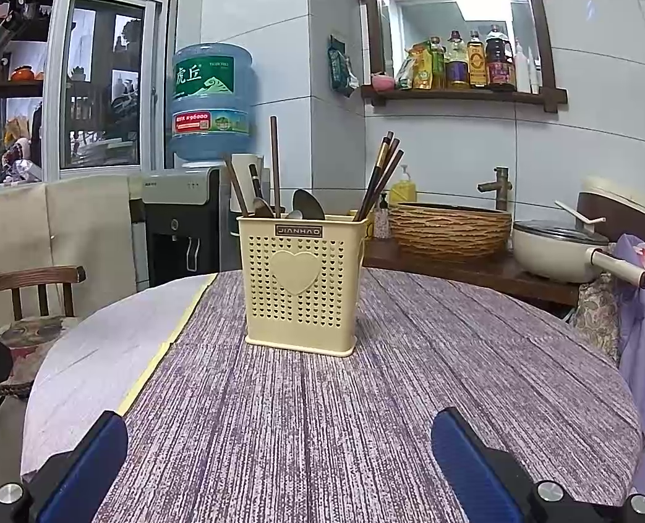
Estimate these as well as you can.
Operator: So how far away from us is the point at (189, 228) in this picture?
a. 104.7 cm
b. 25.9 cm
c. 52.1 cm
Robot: a.
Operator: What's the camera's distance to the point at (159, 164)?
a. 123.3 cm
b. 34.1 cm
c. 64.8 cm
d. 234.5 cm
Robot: a.
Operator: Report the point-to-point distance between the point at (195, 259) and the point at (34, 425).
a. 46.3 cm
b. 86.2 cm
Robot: b.
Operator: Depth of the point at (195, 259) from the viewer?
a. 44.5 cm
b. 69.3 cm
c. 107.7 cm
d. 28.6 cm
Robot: c.
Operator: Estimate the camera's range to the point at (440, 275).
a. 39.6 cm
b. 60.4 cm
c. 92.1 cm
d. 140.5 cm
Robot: c.
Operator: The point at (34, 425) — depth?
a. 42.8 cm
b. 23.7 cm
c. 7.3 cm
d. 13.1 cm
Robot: b.
